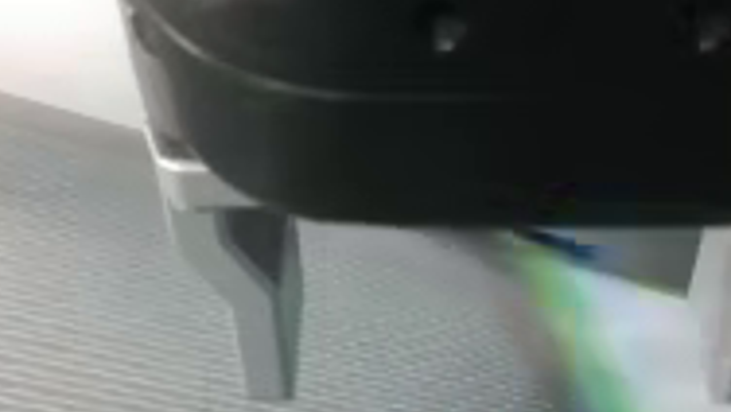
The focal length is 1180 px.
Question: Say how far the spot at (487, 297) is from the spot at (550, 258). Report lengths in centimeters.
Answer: About 13.4 centimeters, straight-line.

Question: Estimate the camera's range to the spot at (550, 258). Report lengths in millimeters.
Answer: It's 932 millimeters away.

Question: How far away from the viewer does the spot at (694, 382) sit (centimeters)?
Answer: Maybe 79.9 centimeters.

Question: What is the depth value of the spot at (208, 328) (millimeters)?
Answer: Looks like 647 millimeters.

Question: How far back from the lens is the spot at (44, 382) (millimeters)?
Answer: About 551 millimeters.

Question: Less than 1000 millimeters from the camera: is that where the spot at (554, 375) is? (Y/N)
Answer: Y

